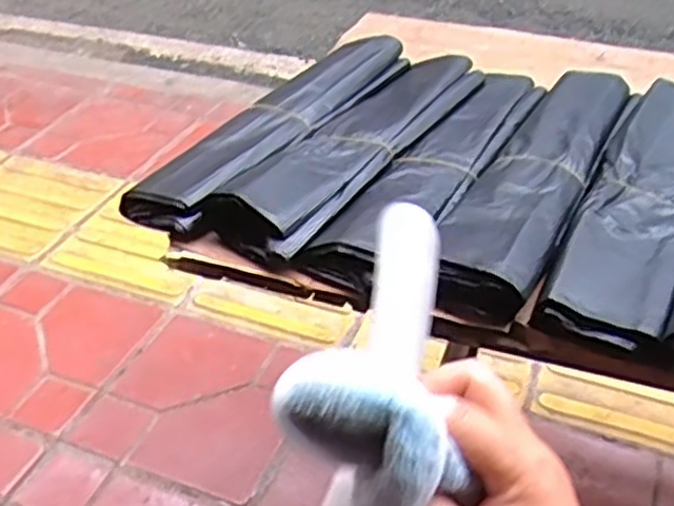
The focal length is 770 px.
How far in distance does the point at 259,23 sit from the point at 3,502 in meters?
1.670

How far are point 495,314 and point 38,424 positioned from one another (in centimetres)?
84.1

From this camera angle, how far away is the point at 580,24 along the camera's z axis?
7.357 feet

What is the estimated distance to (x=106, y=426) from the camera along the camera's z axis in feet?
3.771

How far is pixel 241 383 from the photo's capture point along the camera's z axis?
1.222 metres

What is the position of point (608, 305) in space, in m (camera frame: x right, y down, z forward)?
(0.184, 0.035, 0.516)

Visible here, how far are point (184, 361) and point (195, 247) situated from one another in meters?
0.680

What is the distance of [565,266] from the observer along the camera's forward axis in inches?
21.21

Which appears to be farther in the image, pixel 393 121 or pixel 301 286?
pixel 393 121

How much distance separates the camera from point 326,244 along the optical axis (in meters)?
0.578

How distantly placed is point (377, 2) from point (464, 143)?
1893 millimetres

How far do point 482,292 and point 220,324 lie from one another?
85.2 centimetres

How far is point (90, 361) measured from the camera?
124.9 centimetres

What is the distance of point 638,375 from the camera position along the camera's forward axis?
0.528 meters

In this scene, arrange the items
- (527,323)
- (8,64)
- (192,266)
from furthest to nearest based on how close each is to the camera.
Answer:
(8,64) > (192,266) > (527,323)

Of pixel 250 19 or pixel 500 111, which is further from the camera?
pixel 250 19

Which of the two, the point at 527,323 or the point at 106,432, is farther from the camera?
the point at 106,432

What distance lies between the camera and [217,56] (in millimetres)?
2230

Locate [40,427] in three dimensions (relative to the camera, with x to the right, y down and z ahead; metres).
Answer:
(-0.427, 0.252, 1.140)

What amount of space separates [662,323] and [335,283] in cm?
23.1

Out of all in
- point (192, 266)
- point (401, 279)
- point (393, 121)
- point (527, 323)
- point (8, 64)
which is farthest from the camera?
point (8, 64)

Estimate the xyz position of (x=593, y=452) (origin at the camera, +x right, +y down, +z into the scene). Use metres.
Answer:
(0.356, 0.278, 1.055)

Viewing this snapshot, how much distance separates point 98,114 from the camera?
6.120 feet
